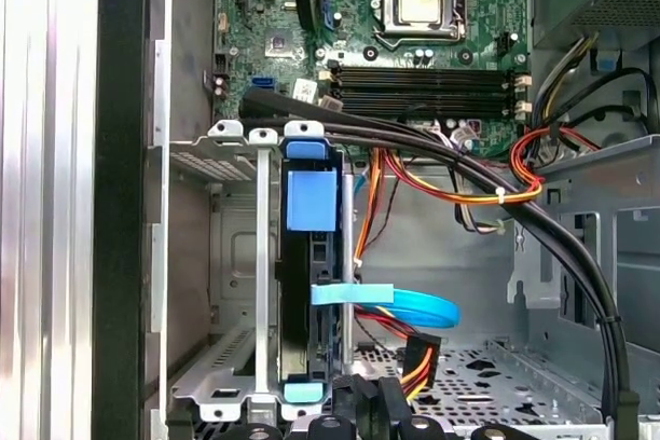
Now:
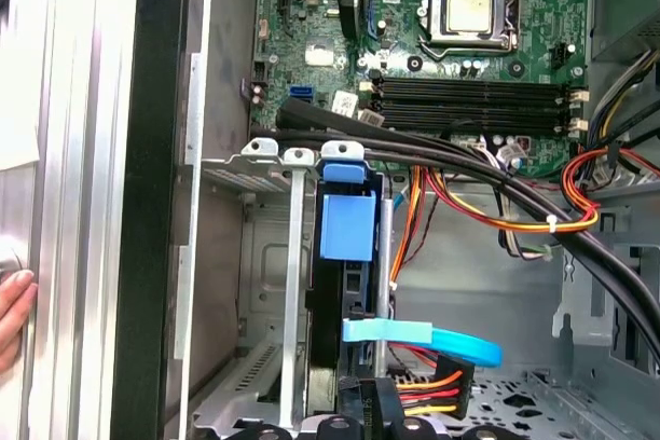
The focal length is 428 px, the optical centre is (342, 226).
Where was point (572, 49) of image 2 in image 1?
[514, 37]
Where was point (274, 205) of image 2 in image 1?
[241, 194]
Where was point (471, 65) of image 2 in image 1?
[424, 54]
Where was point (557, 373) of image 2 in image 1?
[515, 340]
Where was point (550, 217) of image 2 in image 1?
[499, 189]
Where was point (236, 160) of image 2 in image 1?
[203, 141]
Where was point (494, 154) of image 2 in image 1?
[448, 136]
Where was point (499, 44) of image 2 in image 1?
[449, 34]
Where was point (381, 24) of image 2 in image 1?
[337, 16]
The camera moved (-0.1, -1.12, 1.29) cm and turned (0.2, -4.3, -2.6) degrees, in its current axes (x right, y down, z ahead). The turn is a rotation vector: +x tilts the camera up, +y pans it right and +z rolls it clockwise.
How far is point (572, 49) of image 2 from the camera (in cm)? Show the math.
In image 1: (514, 37)
Lens distortion: small
With the camera's turn undone = (514, 37) rotated by (-0.2, 4.3, 2.6) degrees = (561, 41)
Disparity in x = 561 - 572 = -11 px
Pixels from centre = 561 - 342 = 219 px
Depth = (focal length · move right - pixels from centre · move ahead) / disparity = (428 · (-0.1) - 219 · 1.29) / (-11) = (-42.8 - 282.51) / (-11) = -325.31 / (-11) = 29.6 cm
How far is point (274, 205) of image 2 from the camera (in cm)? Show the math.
In image 1: (241, 194)
Lens distortion: small
With the camera's turn undone = (241, 194) rotated by (-0.2, 4.3, 2.6) degrees = (276, 192)
Disparity in y = 192 - 205 = -13 px
Pixels from centre = 192 - 226 = -34 px
Depth = (focal length · move down - pixels from centre · move ahead) / disparity = (428 · (-1.12) - (-34) · 1.29) / (-13) = (-479.36 - (-43.86)) / (-13) = -435.5 / (-13) = 33.5 cm
